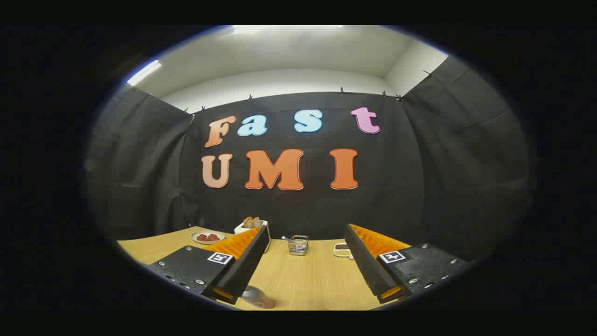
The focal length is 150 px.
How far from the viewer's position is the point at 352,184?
0.860 meters

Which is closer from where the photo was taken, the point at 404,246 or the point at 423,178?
the point at 404,246

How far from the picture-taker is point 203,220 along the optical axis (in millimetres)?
953

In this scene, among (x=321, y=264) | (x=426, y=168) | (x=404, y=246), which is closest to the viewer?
(x=404, y=246)

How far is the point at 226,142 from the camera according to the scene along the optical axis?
0.989 meters

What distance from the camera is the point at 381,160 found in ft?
2.801

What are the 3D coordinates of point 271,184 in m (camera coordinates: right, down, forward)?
(-0.196, 0.069, 0.917)

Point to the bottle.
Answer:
(258, 297)

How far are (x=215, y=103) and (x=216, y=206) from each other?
1.389 meters

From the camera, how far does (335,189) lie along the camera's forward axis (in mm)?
869

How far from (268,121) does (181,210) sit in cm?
101.1

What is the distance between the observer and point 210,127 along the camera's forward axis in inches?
40.55

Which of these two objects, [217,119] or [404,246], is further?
[217,119]

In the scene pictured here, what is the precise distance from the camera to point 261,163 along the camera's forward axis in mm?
938

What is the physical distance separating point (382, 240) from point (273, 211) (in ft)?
2.827

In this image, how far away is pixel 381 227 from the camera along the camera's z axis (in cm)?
80.5

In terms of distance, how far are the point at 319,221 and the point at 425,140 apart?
92.6cm

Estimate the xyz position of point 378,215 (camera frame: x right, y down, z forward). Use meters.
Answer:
(0.460, 0.287, 0.819)
